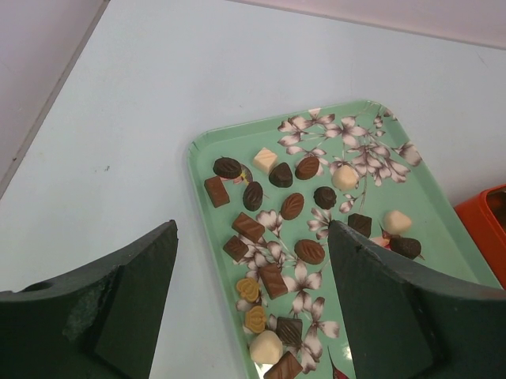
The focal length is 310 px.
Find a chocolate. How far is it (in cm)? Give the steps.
Position in the image: (269, 272)
Endpoints: (266, 265), (280, 296)
Apparent size = sqrt((280 - 266)^2 + (296 - 265)^2) = 34 px
Physical size: about 3.5 cm
Distance from the camera = focal length * physical size / apparent size = 310 * 3.5 / 34 = 31.9 cm
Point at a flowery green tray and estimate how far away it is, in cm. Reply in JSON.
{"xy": [359, 134], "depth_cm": 44.7}
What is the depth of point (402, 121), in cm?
47.3
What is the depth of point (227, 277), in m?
0.340
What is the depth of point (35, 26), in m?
0.419
